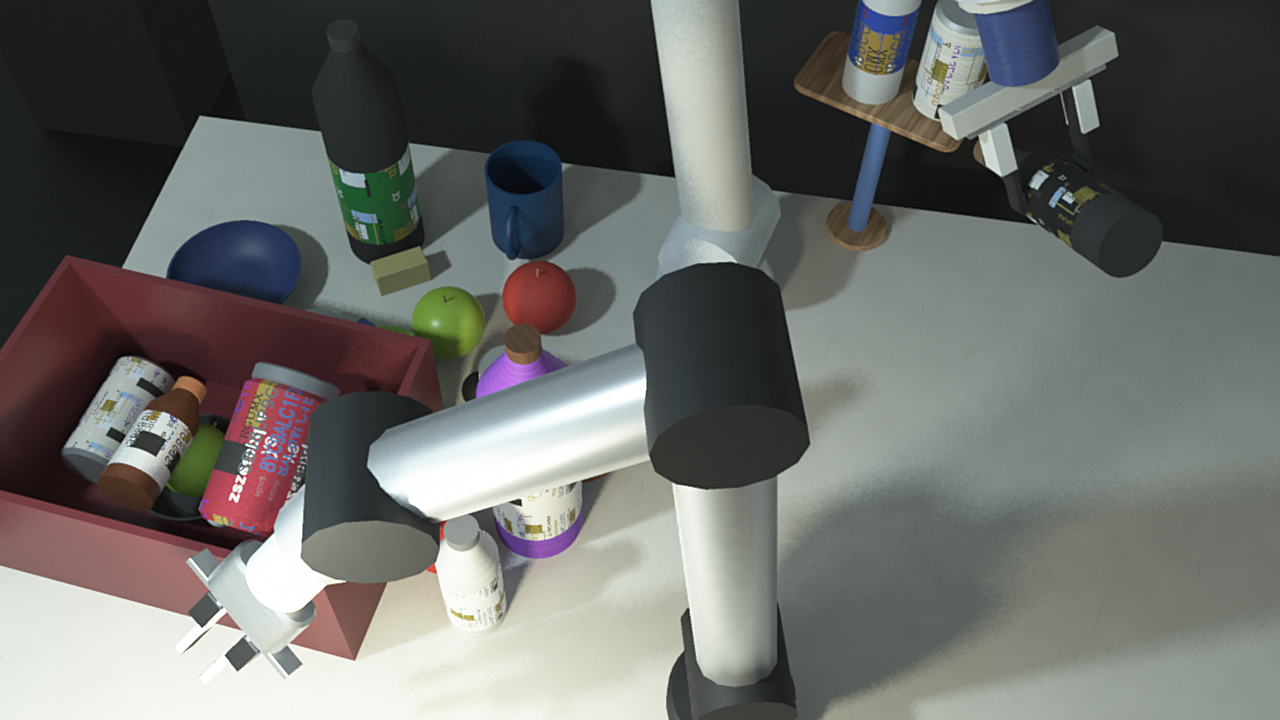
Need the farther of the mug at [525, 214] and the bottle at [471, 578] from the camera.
Between the mug at [525, 214] and the bottle at [471, 578], the more distant from the lens is the mug.

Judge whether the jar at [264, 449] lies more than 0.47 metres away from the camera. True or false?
True

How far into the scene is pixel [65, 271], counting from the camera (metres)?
Pixel [65, 271] lies at roughly 1.22 metres from the camera.

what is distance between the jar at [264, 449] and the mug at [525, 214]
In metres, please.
Between the jar at [264, 449] and the mug at [525, 214], the distance is 0.44 metres.

